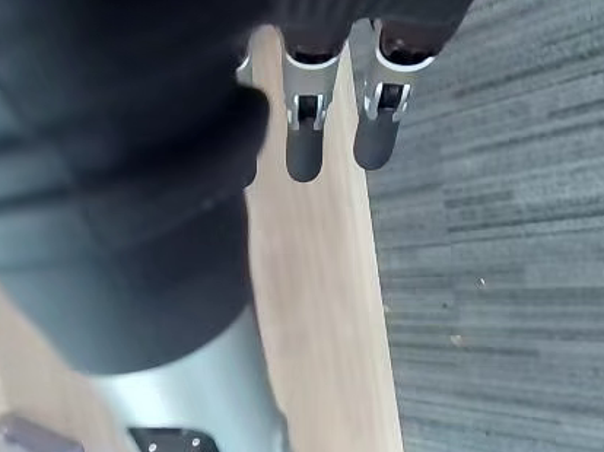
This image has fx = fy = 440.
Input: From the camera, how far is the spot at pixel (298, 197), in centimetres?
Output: ~73.2 centimetres.
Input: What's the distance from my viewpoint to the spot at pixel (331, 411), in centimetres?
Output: ~73.7 centimetres.
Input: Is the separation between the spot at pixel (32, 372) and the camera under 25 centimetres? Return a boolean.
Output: False
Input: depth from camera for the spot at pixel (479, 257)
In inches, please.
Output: ~25.3 inches.
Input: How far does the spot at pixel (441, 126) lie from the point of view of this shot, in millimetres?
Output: ~655 millimetres.
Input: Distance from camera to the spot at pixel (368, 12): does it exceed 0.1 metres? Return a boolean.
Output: False
